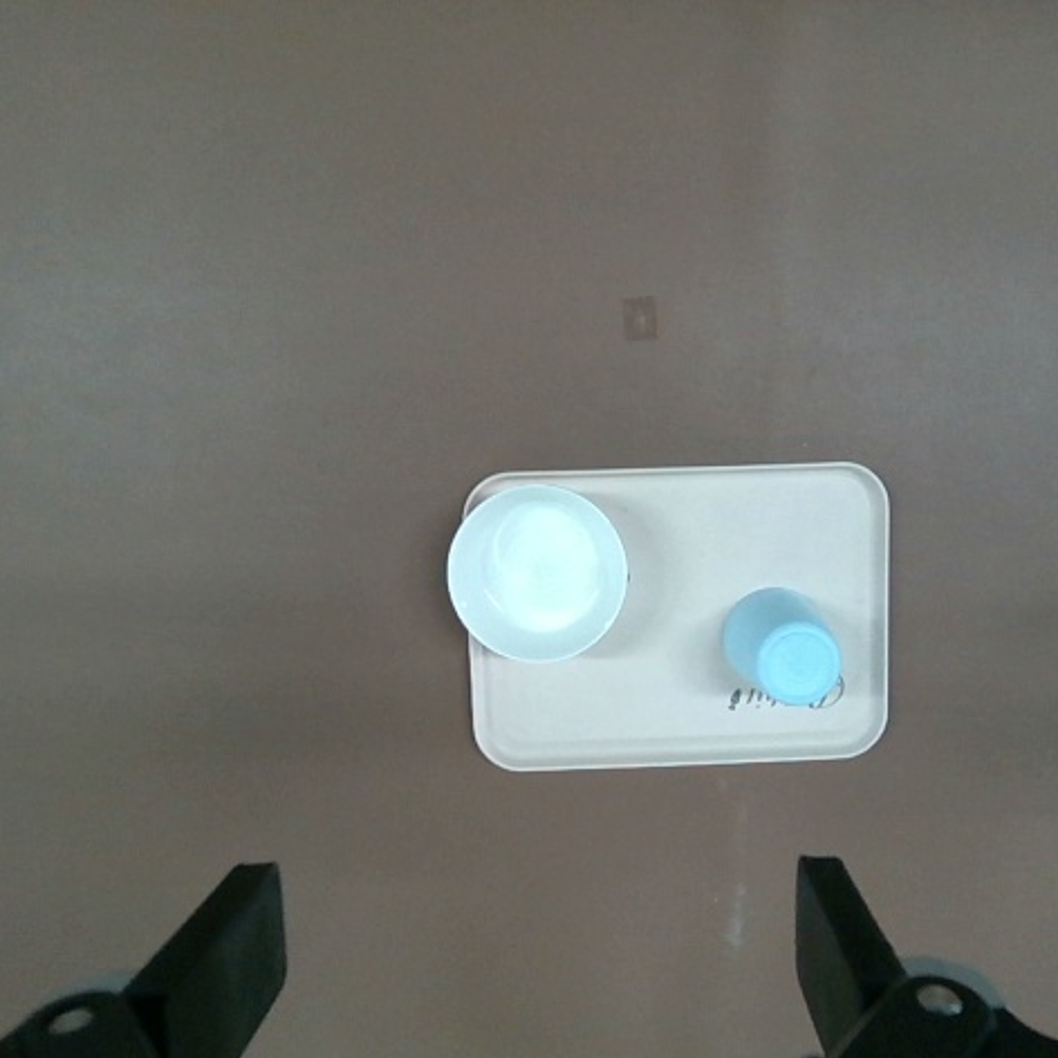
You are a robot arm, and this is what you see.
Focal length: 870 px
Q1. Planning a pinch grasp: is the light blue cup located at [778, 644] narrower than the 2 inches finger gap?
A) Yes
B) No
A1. B)

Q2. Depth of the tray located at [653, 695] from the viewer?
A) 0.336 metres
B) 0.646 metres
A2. B)

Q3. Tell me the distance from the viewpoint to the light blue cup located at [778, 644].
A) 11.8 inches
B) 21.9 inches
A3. B)

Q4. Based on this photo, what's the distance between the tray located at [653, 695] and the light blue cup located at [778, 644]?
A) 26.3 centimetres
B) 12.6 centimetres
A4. B)

